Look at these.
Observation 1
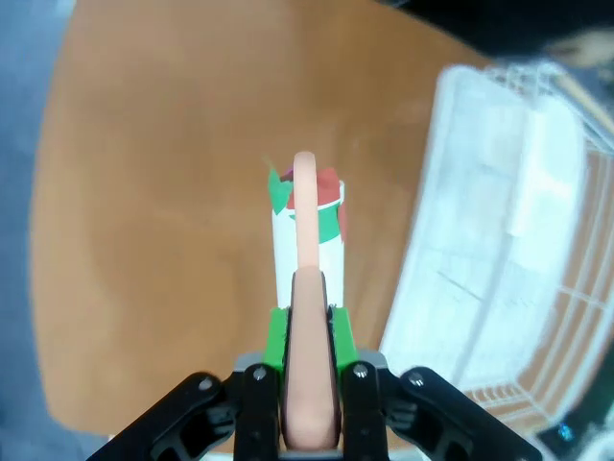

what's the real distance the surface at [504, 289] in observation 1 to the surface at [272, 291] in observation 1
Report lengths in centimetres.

34.6

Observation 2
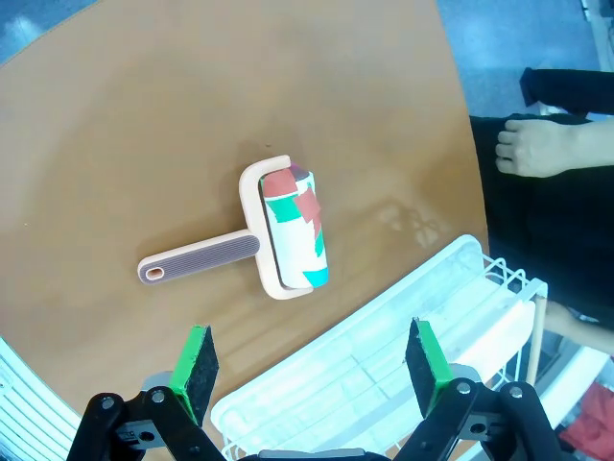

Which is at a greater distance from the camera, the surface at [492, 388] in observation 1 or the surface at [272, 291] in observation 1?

surface at [492, 388] in observation 1

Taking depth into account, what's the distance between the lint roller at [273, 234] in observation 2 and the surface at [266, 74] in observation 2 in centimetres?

14.4

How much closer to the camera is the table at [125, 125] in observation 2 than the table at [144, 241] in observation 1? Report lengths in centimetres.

6.4

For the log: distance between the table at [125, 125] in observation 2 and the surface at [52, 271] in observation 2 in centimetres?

15.0

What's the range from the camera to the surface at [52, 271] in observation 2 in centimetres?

26.1

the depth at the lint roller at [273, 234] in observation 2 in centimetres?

30.4

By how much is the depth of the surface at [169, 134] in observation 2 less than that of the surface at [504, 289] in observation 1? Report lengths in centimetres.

18.7

